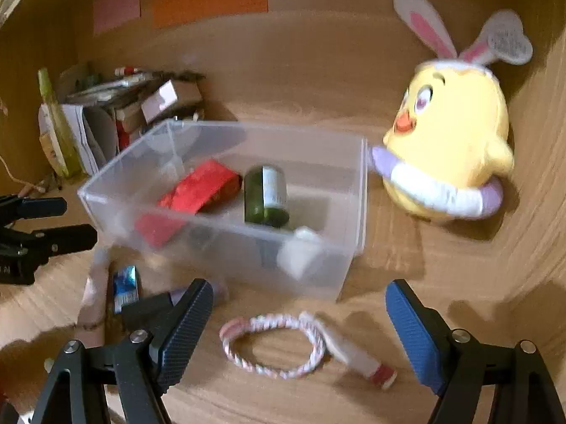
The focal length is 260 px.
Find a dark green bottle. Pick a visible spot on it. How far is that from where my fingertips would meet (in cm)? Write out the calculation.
Where the fingertips would meet: at (300, 287), depth ≈ 12.9 cm
Dark green bottle: at (264, 181), depth ≈ 23.6 cm
Forward = object depth - fingertip depth = 23.6 - 12.9 = 10.7 cm
Right of the fingertips ≈ -3.3 cm
Down from the fingertips ≈ -6.9 cm
Distance = sqrt(forward^2 + right^2 + down^2) = sqrt(10.7^2 + (-3.3)^2 + (-6.9)^2) = 13.2 cm
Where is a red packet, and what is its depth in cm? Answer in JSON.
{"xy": [212, 182], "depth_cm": 27.6}
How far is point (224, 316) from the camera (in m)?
0.191
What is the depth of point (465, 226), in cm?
27.0
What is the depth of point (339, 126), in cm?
36.8
